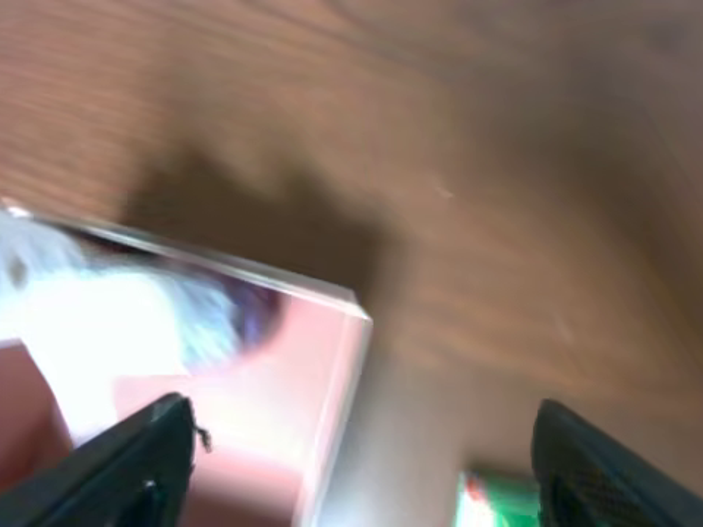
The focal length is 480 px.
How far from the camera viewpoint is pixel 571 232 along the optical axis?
1.053 ft

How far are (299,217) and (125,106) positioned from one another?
0.497ft

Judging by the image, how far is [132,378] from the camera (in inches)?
12.75

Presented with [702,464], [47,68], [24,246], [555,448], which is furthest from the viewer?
[47,68]

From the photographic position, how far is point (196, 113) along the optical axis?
33.9 cm

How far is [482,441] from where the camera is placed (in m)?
0.312

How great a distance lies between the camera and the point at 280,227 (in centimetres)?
32.9

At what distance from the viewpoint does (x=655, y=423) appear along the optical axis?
30.8 centimetres

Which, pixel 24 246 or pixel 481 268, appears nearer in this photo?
pixel 24 246

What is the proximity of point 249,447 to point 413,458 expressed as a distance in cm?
10.9

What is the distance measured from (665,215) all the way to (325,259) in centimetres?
23.4

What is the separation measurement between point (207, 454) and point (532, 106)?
0.326 m

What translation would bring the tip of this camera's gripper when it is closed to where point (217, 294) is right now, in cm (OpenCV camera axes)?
(-6.5, -1.9, 13.3)

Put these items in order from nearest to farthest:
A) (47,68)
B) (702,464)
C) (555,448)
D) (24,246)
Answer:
(555,448), (24,246), (702,464), (47,68)

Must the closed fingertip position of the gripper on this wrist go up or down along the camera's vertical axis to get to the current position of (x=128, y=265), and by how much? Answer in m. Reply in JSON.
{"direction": "up", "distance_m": 0.033}

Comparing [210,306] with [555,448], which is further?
[210,306]

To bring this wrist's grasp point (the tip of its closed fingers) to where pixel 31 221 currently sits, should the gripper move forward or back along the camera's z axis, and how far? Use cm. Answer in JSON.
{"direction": "forward", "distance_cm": 12.4}

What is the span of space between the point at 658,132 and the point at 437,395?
23.8cm

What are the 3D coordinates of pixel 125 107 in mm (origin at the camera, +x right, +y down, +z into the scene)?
(-163, -112, 342)

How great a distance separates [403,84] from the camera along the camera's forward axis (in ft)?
1.098

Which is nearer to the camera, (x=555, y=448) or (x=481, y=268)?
(x=555, y=448)

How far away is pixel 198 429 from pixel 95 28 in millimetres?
298

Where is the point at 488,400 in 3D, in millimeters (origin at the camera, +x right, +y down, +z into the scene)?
(91, 91, 314)

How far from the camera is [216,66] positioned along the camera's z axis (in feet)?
1.120

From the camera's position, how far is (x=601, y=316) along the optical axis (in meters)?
0.315

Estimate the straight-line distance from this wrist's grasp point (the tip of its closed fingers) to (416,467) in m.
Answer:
0.243

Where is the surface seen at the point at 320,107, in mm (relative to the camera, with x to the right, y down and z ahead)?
(-22, -110, 336)
